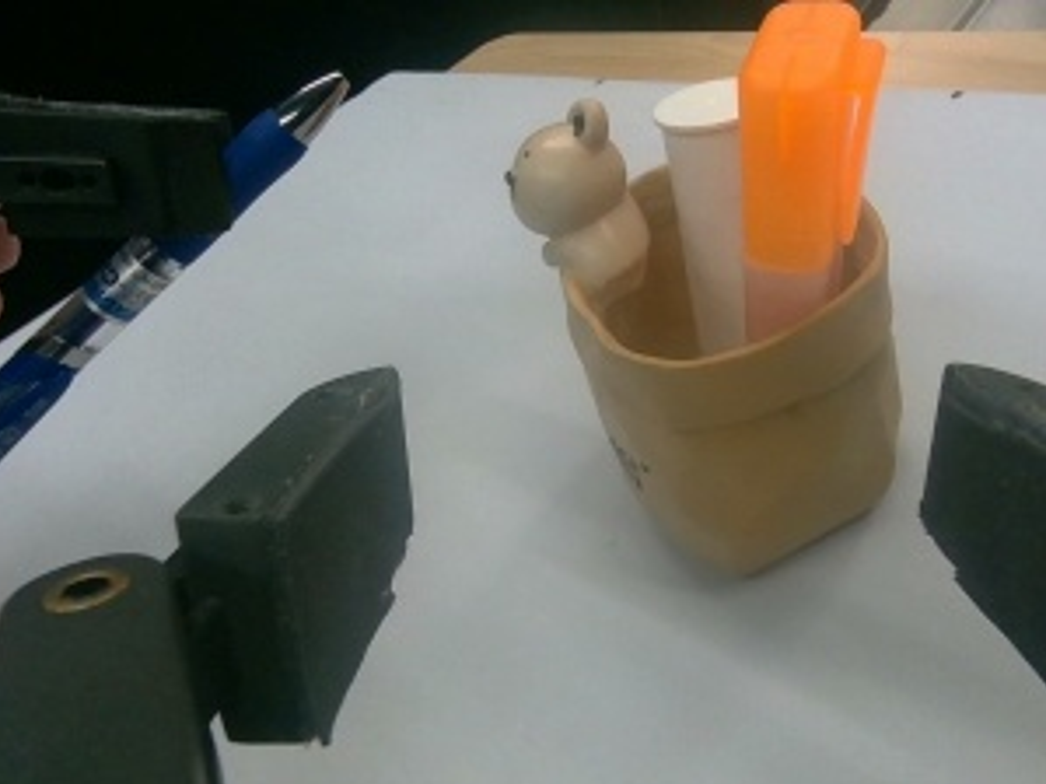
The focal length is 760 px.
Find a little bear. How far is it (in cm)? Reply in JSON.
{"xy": [575, 208], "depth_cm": 16.3}
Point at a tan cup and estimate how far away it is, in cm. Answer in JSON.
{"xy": [753, 428], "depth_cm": 15.2}
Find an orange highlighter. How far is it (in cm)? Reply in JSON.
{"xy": [813, 64], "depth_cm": 10.9}
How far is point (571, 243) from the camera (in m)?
0.167
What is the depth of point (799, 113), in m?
0.111
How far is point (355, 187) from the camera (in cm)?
42.8
